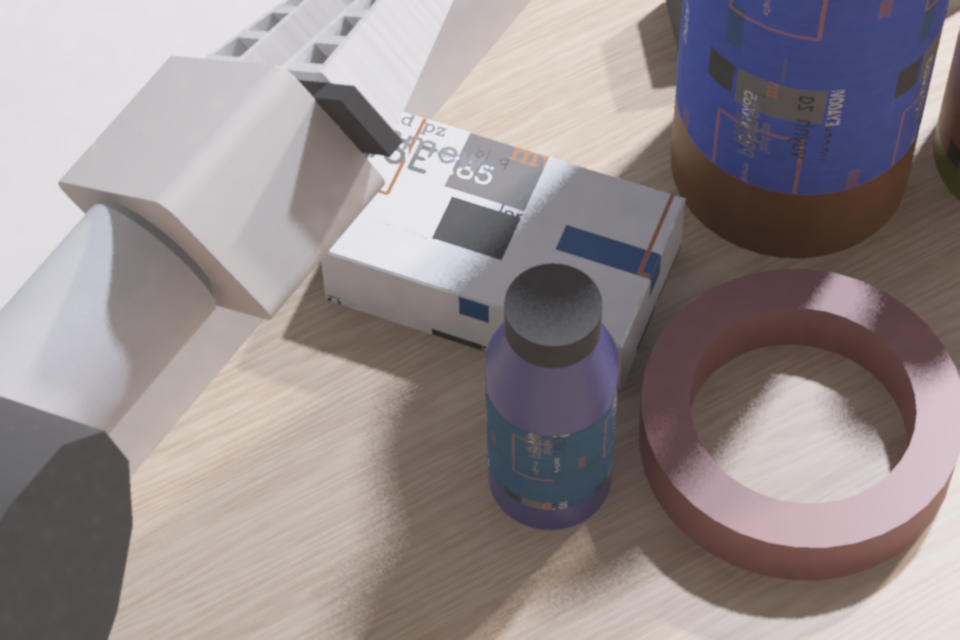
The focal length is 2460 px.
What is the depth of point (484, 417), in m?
0.853
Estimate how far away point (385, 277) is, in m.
0.851
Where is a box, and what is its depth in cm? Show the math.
Position in the image: (495, 230)
Edges: (471, 346), (533, 152)
Size in the image = √((533 − 471)² + (346 − 152)²) = 204 px
Actual size ≈ 7.3 cm
Distance from the camera = focal length × actual size / size in the image = 2460 × 7.3 / 204 = 88.0 cm
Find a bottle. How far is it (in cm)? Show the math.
Position in the image: (551, 400)
Edges: (486, 396), (616, 396)
Size in the image = 616 − 486 = 130 px
Actual size ≈ 4.1 cm
Distance from the camera = focal length × actual size / size in the image = 2460 × 4.1 / 130 = 77.6 cm
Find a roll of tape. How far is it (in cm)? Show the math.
Position in the image: (828, 326)
Edges: (799, 269), (799, 579)
Size in the image = 579 − 269 = 310 px
Actual size ≈ 11.1 cm
Distance from the camera = focal length × actual size / size in the image = 2460 × 11.1 / 310 = 88.1 cm
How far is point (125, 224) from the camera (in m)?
0.614
